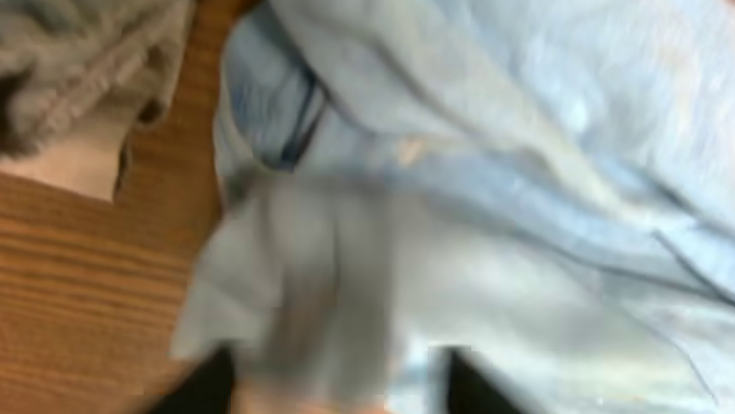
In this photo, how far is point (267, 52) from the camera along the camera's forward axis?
15.5 centimetres

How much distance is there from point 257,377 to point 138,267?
69mm

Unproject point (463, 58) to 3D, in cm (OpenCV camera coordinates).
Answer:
(3.4, -5.2, 15.8)

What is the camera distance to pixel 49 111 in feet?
0.37

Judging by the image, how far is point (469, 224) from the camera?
17.8cm

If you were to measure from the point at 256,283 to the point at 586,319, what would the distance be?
0.14m

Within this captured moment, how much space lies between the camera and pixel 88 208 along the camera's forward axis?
16.6cm

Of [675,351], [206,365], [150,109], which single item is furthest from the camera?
[675,351]

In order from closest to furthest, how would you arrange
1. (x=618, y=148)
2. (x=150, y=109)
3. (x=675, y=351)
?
(x=150, y=109) < (x=618, y=148) < (x=675, y=351)

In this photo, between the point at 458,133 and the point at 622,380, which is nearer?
the point at 458,133

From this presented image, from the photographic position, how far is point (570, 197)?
17.8cm

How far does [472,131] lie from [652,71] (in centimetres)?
6.7

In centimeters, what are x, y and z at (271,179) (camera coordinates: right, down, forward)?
(-3.7, -1.0, 16.7)

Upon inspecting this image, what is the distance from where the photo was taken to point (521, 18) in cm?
15.7

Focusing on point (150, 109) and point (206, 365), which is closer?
point (206, 365)

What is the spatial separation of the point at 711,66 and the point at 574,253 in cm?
8.3

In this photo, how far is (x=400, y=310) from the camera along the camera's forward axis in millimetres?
181

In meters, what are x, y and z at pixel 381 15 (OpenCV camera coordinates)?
(0.005, -0.064, 0.149)

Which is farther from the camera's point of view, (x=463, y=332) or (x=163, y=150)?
(x=463, y=332)

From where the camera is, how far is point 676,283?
0.635ft

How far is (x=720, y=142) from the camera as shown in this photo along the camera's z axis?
6.83 inches

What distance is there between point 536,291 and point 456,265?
37 mm

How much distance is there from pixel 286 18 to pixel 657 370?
21.2cm
